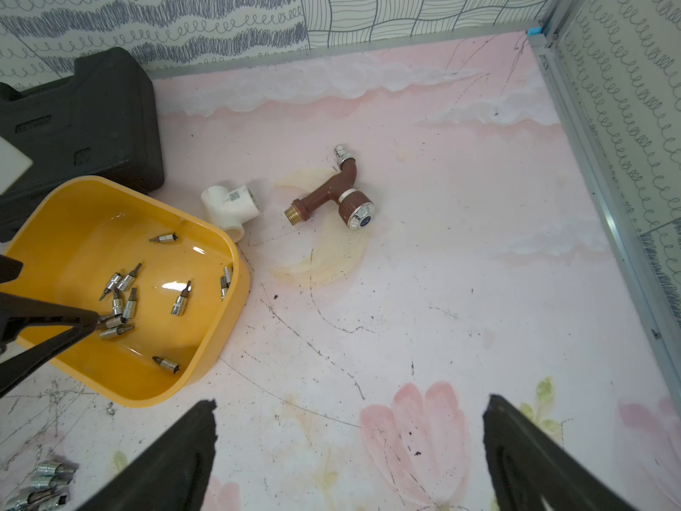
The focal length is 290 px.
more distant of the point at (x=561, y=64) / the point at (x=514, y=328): The point at (x=561, y=64)
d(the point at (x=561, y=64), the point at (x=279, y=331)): 22.6 inches
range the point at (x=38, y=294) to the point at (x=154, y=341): 5.6 inches
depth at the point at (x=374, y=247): 13.5 inches
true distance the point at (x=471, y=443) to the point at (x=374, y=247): 8.2 inches
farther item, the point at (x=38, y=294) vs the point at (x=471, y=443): The point at (x=38, y=294)
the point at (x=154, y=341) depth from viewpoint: 12.8 inches
